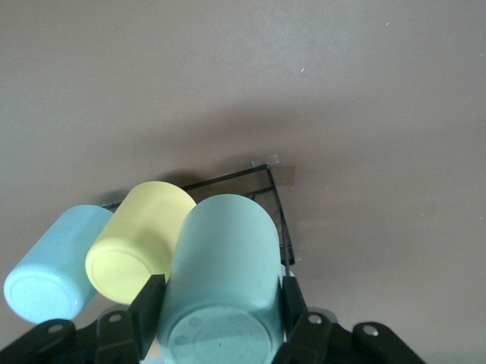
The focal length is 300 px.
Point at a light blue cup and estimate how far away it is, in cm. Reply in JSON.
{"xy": [48, 287], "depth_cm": 21.4}
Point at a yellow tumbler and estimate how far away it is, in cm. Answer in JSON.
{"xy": [134, 246], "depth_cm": 19.8}
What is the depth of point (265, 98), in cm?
31.3
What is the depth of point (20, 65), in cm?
31.5
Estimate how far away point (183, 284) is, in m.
0.136
